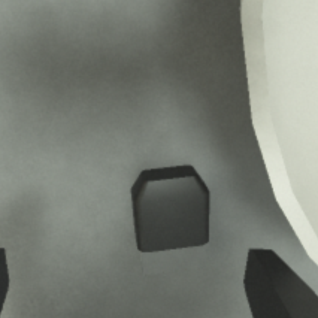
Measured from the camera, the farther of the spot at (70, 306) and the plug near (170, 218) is the spot at (70, 306).
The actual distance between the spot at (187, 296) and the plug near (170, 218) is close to 0.046 metres.
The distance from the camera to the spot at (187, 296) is 0.156 metres.
